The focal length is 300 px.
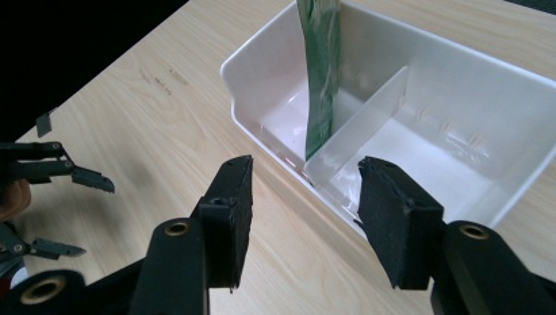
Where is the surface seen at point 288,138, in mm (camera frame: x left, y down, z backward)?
(-12, -21, -321)

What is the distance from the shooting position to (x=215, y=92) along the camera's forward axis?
38.4cm

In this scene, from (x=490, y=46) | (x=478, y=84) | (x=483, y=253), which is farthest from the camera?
(x=490, y=46)

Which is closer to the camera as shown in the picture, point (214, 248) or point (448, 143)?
point (214, 248)

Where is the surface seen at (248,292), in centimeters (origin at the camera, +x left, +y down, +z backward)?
(2.7, 12.1, -26.2)

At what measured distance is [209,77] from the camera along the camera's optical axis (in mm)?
400

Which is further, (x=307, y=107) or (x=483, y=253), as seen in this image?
(x=307, y=107)

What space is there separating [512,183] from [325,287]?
0.155 meters

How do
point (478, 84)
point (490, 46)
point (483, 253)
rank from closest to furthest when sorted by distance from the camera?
1. point (483, 253)
2. point (478, 84)
3. point (490, 46)

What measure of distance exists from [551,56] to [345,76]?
0.193 m

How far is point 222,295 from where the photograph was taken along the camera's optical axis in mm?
267

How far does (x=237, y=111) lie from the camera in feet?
0.975

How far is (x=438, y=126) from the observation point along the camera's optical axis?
0.885 ft

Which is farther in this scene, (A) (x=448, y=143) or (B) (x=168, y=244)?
(A) (x=448, y=143)

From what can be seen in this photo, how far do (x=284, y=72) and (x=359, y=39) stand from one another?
0.084 meters

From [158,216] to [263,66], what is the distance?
0.648 feet

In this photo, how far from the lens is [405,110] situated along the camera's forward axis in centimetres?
28.9

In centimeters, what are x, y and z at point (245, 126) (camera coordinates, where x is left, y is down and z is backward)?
(3.4, -3.3, -30.9)

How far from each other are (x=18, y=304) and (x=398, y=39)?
0.881 feet

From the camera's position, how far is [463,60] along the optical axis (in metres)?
0.209

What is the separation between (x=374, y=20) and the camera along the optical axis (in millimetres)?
247

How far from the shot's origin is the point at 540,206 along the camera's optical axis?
229 mm

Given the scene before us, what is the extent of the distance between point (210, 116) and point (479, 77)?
0.913 ft
